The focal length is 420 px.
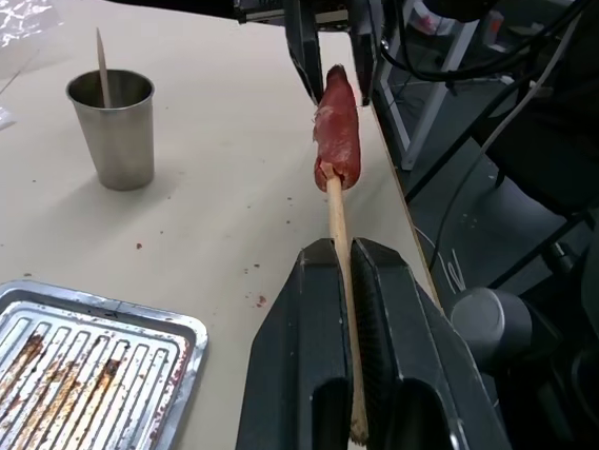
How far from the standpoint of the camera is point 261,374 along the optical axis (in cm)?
6.2

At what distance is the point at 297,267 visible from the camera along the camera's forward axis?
0.254 ft

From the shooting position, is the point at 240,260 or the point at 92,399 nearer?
the point at 92,399

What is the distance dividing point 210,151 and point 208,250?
0.13 metres

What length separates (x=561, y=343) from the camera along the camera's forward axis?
15.32 inches

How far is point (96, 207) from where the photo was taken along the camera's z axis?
0.33 metres

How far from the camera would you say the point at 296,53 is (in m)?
0.21

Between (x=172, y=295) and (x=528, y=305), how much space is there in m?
0.39

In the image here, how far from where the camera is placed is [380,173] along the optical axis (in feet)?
1.34

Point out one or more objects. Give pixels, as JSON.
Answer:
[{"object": "wooden skewer", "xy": [339, 234]}]

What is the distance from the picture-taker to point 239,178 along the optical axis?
0.38 meters

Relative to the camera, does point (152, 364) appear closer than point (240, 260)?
Yes

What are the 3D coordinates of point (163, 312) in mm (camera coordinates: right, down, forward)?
(-85, 55, 258)

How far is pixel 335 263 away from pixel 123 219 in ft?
0.95

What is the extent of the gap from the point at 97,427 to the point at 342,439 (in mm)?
203

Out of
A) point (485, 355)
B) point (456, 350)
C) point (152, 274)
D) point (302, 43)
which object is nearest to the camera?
point (456, 350)

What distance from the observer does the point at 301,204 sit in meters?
0.36

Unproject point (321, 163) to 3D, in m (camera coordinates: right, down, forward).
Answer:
(0.007, -0.021, 0.144)
